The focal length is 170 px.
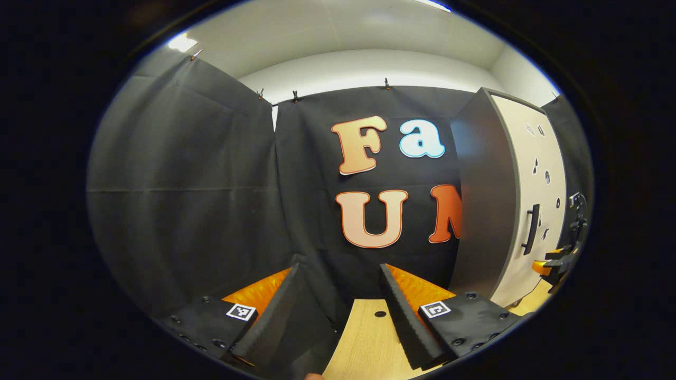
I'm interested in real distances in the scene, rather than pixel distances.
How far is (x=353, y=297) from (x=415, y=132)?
45.21 inches

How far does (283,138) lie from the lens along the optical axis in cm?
89.5

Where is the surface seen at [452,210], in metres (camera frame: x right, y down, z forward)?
(0.539, 0.092, 0.660)

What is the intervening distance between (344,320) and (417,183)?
48.41 inches

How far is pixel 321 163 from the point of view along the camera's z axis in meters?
0.868

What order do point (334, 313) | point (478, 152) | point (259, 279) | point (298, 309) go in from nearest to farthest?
point (478, 152) < point (259, 279) < point (298, 309) < point (334, 313)

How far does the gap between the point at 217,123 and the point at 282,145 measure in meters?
0.445

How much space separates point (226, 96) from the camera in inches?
19.26

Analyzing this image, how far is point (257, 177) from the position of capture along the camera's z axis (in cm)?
72.6

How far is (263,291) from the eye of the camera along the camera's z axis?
9.8cm

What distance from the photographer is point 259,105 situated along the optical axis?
75.3 centimetres

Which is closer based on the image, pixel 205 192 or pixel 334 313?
pixel 205 192

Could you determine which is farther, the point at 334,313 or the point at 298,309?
the point at 334,313

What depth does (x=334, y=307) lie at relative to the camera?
92.9cm

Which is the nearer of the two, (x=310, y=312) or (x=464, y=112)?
(x=464, y=112)

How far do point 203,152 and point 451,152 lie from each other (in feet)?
3.457

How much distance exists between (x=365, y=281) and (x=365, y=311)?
21.3cm

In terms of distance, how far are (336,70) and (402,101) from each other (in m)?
0.538

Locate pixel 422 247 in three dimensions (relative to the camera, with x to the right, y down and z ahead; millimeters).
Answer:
(416, 306, 717)

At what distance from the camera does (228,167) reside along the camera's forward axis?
21.54 inches

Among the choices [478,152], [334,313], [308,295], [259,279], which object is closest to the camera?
[478,152]

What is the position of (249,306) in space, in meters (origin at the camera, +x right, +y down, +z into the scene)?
(-0.057, 0.084, 0.075)

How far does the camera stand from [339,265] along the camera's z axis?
87.9cm
